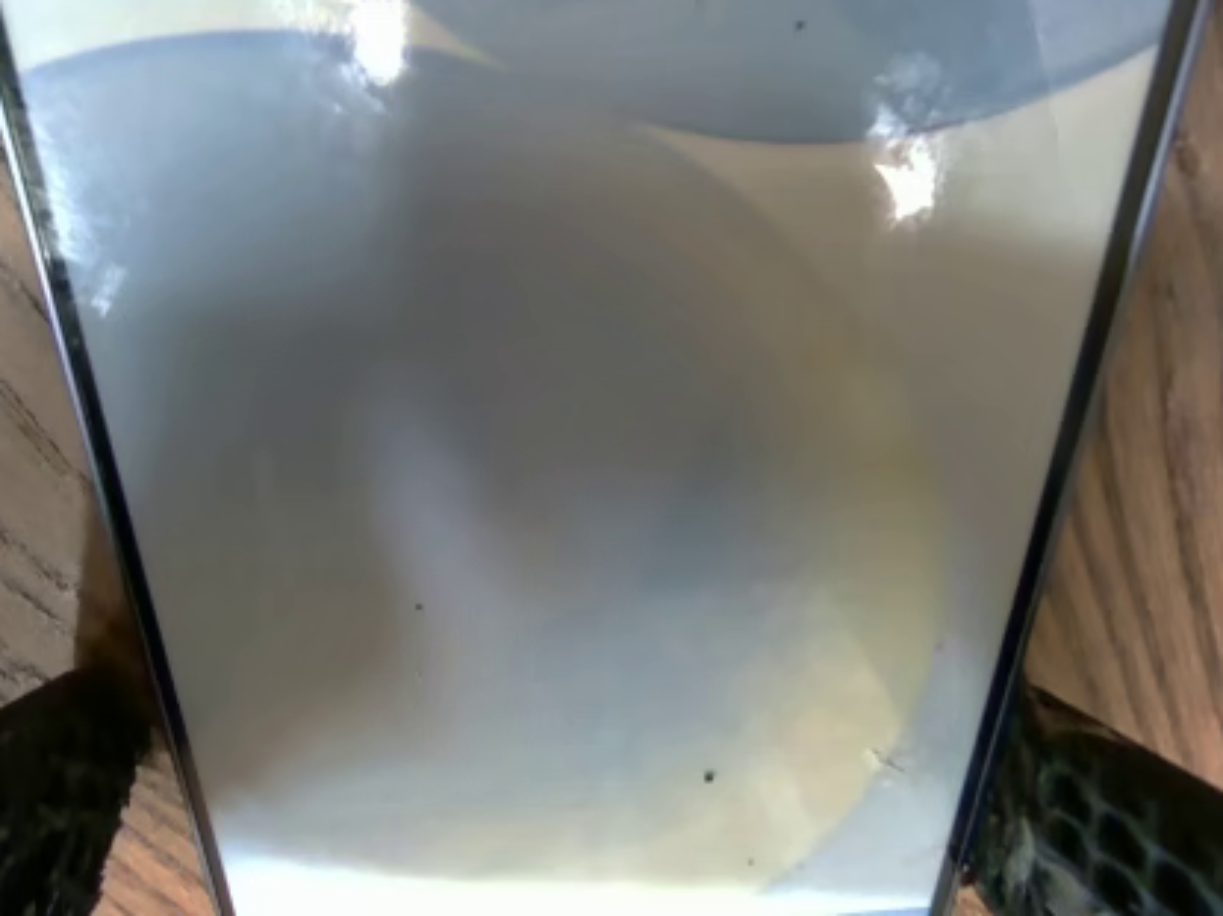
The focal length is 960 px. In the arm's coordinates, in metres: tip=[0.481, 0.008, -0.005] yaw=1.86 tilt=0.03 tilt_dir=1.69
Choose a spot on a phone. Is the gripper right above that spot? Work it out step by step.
Phone: at (590, 178)
Going straight down, the gripper lands at: (547, 726)
Gap right in the picture: about 0.003 m
Gap up in the picture: about 0.055 m
Picture right, in the arm's axes = (cos(yaw), sin(yaw)) = (cos(1.86), sin(1.86)) = (-0.285, 0.958)
Picture up, in the arm's axes = (-sin(yaw), cos(yaw)) = (-0.958, -0.285)
Move = gap right * picture right + gap up * picture up = 0.003 * (-0.285, 0.958) + 0.055 * (-0.958, -0.285) = (-0.054, -0.013) m
Goal = tip + move = (0.481, 0.008) + (-0.054, -0.013) = (0.427, -0.005) m
Distance to move = sqrt((-0.054)^2 + (-0.013)^2) = 0.056 m
Lined up (within 0.02 m)? 0.056 >= 0.02, so no
